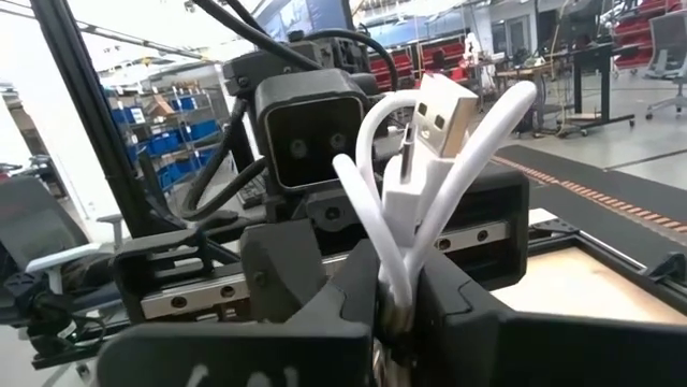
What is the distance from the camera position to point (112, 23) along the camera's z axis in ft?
14.349

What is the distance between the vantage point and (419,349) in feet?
0.253

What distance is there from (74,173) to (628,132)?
570.7 centimetres

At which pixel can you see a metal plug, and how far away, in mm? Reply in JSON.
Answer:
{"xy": [442, 108], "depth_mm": 79}

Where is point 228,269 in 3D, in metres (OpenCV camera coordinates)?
(-0.054, 0.033, 0.157)

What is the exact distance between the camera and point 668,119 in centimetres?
375.6

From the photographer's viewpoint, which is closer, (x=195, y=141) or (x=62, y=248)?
(x=62, y=248)

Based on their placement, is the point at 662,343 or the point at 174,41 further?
the point at 174,41

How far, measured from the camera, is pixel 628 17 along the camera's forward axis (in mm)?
4067

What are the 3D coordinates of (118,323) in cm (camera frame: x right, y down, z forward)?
(-45.3, 25.1, 67.9)

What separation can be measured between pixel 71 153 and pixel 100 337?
361.0 cm

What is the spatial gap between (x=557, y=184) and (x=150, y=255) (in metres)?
3.254

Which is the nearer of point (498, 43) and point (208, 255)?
point (208, 255)

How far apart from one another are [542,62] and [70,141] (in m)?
5.527

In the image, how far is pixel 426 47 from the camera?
201.29 inches

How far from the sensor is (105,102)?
0.504 metres

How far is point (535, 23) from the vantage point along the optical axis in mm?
4682

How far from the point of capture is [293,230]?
0.443ft
